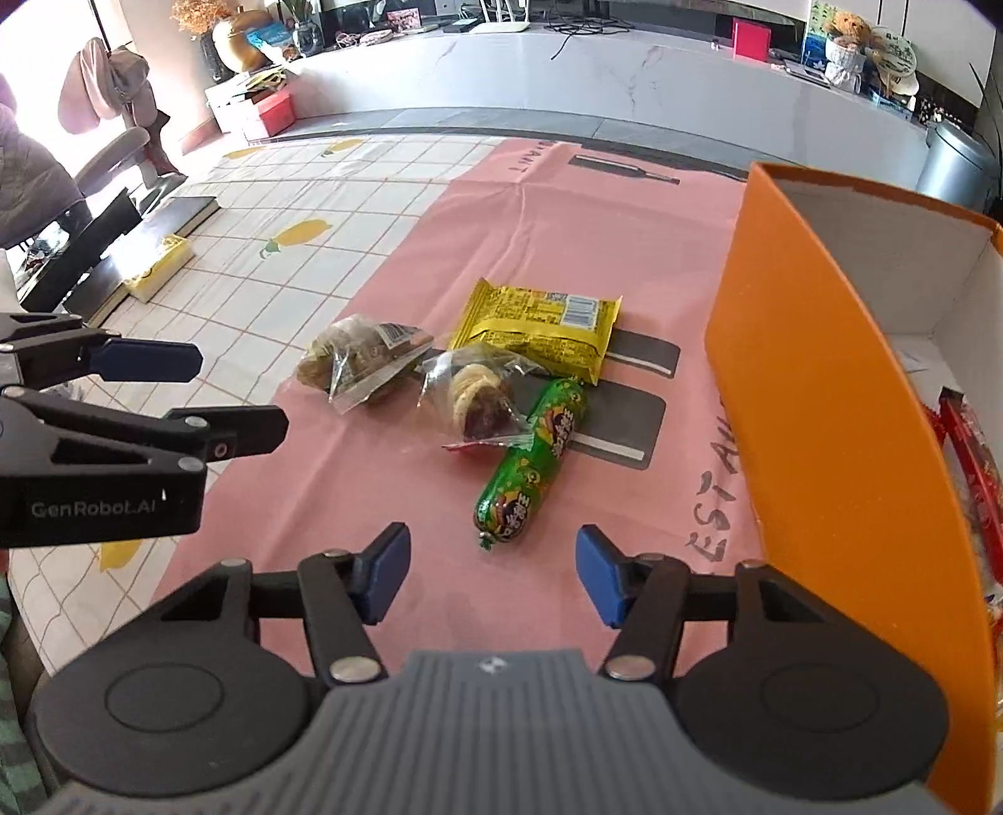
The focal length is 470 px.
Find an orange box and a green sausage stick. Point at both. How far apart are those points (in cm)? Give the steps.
Orange box: pixel (851, 525), depth ≈ 11.6 cm
Green sausage stick: pixel (513, 493), depth ≈ 18.9 cm
Gap in the image plane ≈ 10.7 cm
Depth gap = 18.9 − 11.6 = 7.3 cm
Distance = √(gap in the image plane² + depth gap²) = √(10.7² + 7.3²) = 13.0 cm
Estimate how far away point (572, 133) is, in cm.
125.2
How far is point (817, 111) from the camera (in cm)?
93.5
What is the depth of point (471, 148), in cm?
40.8
